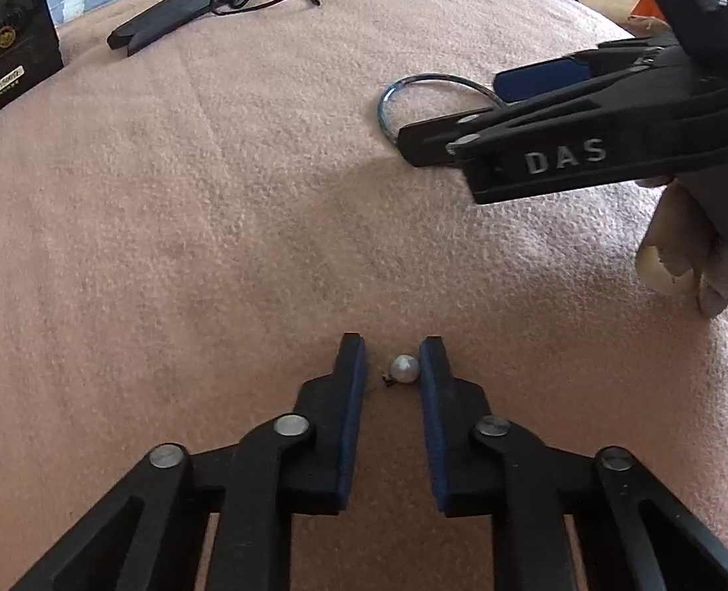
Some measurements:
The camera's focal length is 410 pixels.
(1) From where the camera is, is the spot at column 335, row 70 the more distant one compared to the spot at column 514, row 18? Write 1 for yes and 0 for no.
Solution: 0
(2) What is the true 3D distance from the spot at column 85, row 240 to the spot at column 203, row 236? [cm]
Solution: 5.7
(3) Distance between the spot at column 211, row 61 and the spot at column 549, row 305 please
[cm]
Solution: 22.7
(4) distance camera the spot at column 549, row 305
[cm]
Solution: 13.5
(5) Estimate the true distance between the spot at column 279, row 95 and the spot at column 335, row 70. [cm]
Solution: 3.8
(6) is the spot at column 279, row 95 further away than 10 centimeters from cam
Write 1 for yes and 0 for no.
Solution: 1
